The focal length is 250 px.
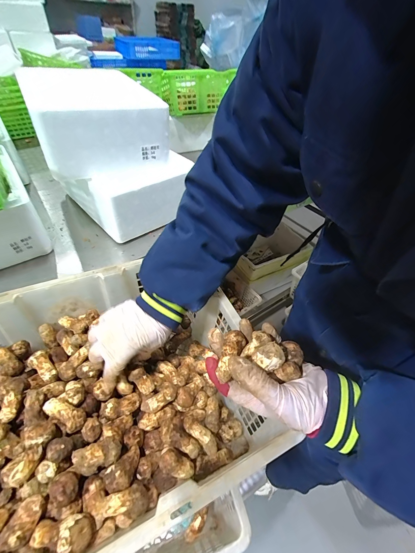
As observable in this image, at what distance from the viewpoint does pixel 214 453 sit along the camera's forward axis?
1.229ft

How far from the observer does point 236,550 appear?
1.080 ft

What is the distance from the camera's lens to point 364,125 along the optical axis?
0.162 meters

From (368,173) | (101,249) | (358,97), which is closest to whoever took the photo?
(358,97)

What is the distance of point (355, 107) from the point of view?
0.161m

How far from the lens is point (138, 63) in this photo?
5.236 feet

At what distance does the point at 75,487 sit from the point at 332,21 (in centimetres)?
46.4

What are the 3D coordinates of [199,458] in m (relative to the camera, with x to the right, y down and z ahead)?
(-0.012, 0.265, 0.367)

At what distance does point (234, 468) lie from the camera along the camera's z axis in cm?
25.5

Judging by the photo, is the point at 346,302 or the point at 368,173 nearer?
the point at 368,173

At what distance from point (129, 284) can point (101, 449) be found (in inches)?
10.04

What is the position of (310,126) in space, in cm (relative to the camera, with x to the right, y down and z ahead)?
(8.1, -11.8, 19.8)

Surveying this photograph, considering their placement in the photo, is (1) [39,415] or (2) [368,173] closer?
(2) [368,173]

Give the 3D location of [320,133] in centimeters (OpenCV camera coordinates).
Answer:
(8.6, -10.9, 19.2)

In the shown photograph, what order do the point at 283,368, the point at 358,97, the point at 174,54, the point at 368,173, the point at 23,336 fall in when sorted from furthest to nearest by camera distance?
the point at 174,54 > the point at 23,336 > the point at 283,368 > the point at 368,173 > the point at 358,97

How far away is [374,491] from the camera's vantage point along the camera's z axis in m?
0.196

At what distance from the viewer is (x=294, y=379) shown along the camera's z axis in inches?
10.33

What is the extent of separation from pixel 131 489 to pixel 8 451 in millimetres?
164

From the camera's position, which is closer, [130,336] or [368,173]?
[368,173]

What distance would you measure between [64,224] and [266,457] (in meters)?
0.584

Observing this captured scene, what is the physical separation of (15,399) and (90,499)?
6.28 inches

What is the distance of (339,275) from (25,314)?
0.485 m

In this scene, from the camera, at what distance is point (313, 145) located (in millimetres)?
204
